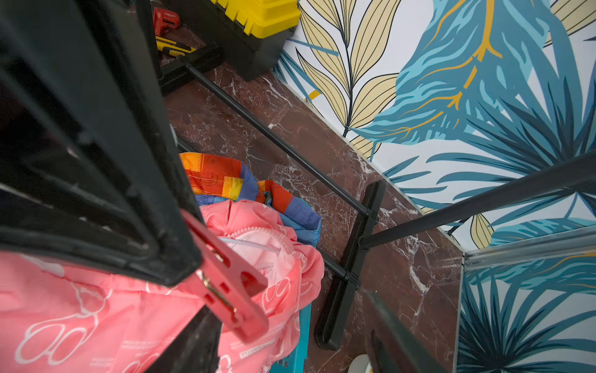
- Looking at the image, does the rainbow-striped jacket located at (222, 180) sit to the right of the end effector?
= No
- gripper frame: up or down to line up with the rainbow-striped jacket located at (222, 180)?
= down
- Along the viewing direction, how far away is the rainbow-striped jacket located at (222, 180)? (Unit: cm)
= 29.8
